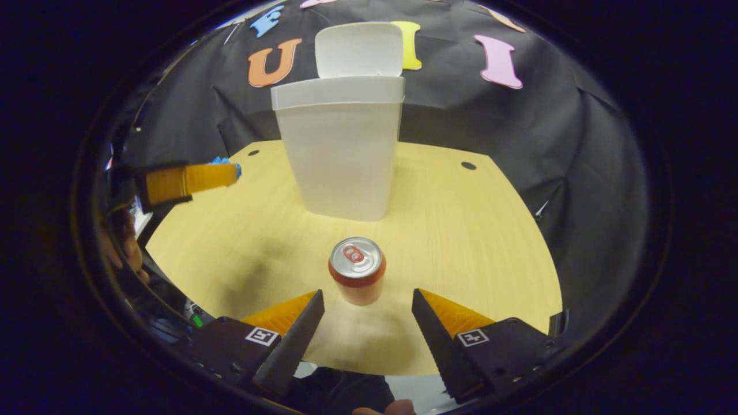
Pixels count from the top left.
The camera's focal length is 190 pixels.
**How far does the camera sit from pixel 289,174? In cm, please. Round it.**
48

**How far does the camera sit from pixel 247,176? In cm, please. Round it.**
48

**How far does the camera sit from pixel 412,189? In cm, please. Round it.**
43

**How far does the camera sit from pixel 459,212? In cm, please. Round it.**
37

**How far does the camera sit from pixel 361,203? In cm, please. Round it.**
33

